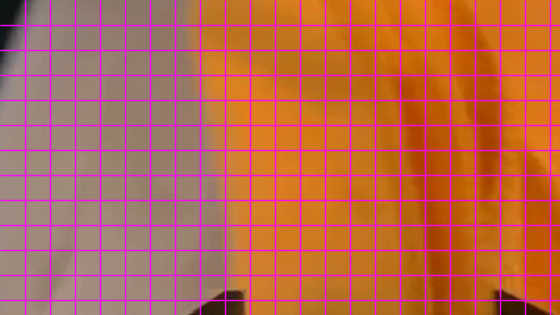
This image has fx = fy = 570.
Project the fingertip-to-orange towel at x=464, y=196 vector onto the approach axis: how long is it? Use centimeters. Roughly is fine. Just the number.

3

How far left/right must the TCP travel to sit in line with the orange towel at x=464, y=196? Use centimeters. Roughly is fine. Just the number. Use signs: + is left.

-2

